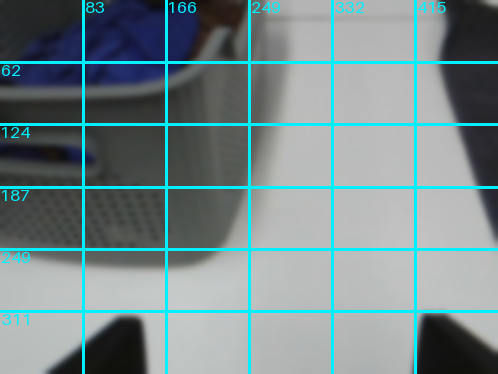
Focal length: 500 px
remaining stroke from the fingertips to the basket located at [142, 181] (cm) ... 22.3
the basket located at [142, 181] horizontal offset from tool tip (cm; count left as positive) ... 9.0
